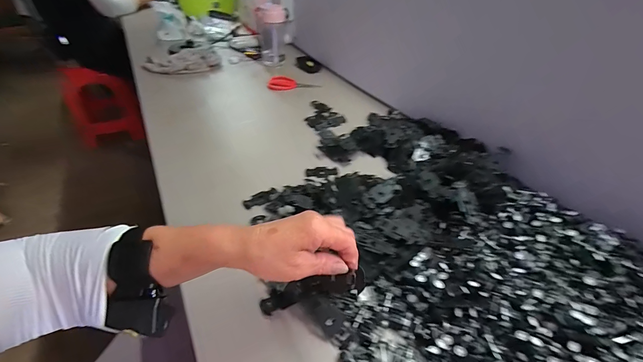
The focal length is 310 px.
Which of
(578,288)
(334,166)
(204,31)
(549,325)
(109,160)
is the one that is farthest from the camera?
(109,160)

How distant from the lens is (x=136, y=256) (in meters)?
0.282

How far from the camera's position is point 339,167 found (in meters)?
0.610

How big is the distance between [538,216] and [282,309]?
0.419 m

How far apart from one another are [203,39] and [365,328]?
4.128 ft

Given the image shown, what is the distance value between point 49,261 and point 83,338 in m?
0.984

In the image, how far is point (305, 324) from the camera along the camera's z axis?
366 millimetres

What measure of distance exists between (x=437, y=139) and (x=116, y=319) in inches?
22.65

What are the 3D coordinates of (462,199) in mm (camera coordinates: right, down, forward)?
(209, 28, 458)

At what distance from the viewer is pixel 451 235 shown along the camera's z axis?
45.5 cm

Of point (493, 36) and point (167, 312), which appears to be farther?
point (493, 36)

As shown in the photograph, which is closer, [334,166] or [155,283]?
[155,283]

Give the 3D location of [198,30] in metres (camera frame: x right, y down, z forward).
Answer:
(-0.499, -0.609, 1.239)

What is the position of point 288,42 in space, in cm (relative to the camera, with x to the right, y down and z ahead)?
(-12.6, -53.6, 118.8)

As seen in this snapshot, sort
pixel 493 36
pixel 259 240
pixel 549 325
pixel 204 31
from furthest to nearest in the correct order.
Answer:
pixel 204 31
pixel 493 36
pixel 549 325
pixel 259 240

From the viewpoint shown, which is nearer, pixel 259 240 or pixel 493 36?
pixel 259 240

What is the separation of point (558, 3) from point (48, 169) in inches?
97.27

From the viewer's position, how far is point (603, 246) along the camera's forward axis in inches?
16.26

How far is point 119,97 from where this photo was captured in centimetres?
164.3

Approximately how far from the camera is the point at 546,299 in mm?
365

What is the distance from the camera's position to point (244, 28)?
3.871ft

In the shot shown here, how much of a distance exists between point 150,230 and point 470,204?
42.1cm

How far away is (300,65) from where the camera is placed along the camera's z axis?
3.331 ft
